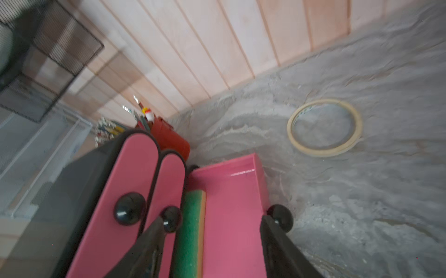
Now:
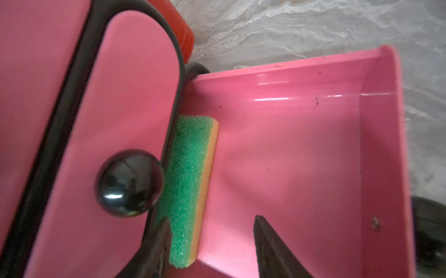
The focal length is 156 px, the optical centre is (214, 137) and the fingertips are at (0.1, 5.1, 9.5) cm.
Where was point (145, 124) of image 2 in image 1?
[173, 195]
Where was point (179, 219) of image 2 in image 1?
[189, 252]
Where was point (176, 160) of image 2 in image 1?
[184, 217]
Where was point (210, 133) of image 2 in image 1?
[201, 198]
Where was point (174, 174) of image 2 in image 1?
[184, 224]
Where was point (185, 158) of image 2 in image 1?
[189, 214]
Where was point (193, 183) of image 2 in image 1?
[195, 227]
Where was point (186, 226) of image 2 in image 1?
[194, 255]
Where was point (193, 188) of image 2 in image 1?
[195, 230]
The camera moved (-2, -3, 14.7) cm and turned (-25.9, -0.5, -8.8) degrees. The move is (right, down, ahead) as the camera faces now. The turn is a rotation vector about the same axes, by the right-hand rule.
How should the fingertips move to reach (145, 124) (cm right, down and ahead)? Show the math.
In image 1: (173, 195)
Lens distortion: small
With the camera's turn undone = (173, 195) rotated by (25.9, 0.5, 8.8) degrees = (174, 116)
Parallax in x = 174 - 145 = 29 px
Pixels from centre = 174 - 214 = -40 px
Depth = (focal length * move right - pixels from centre * move ahead) / parallax = (156 * (-2) - (-40) * 14.7) / 29 = (-312 - (-588)) / 29 = 276 / 29 = 9.5 cm
Right of the camera = (x - centre x) * depth / focal length = (145 - 214) * 9.5 / 156 = -4.2 cm
Down from the camera = (y - centre y) * depth / focal length = (124 - 137) * 9.5 / 156 = -0.8 cm
Offset = (right, down, depth) - fingertips = (-4.2, -0.8, 9.5) - (0.1, 5.1, 9.5) = (-4.3, -5.9, 0.0) cm
If I closed now, would that point be between the fingertips? no
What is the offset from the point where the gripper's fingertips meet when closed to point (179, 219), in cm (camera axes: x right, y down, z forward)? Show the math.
In image 1: (189, 252)
Lens distortion: small, but non-square pixels can throw off triangulation
Depth ≈ 13.0 cm
Right of the camera ≈ -2.9 cm
Down from the camera ≈ 6.5 cm
Offset = (right, down, depth) - fingertips = (-2.9, 6.5, 13.0) - (0.1, 5.1, 9.5) = (-3.0, 1.4, 3.5) cm
If I closed now, would that point be between the fingertips? no
